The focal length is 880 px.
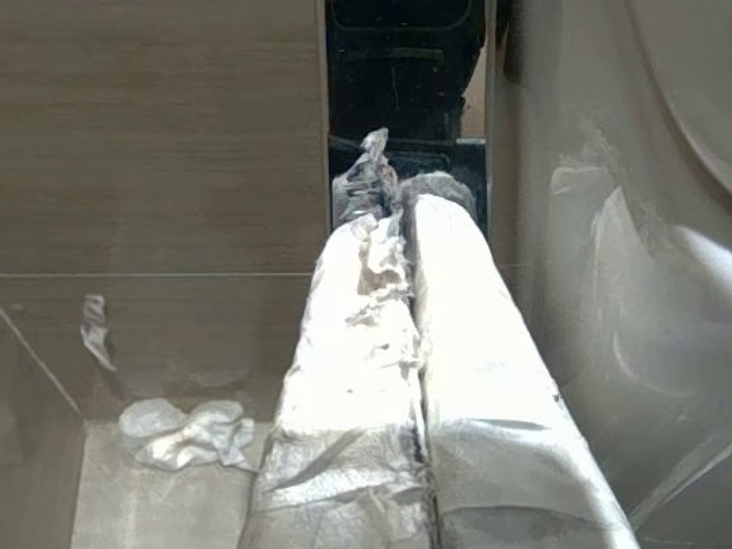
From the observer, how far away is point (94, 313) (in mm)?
627

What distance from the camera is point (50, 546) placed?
719 millimetres

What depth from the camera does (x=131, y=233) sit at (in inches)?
21.15

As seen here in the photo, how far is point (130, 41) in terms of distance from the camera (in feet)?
1.32

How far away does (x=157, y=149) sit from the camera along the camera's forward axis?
468 mm

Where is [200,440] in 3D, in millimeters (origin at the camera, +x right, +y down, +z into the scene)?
(-149, 149, 776)

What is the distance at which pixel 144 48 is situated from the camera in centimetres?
40.4

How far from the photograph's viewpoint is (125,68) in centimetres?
41.6

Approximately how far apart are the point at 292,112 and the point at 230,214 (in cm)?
10.0

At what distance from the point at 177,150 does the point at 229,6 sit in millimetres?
106

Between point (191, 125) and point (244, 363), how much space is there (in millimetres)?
285

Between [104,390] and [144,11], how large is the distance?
1.442 feet

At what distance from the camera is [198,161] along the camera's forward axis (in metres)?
0.48

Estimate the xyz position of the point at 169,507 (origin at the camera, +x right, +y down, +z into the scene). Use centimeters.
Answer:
(-17.9, 21.2, 78.2)

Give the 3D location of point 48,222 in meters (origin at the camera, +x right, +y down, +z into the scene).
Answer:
(-0.197, -0.032, 0.529)

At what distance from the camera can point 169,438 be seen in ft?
2.54
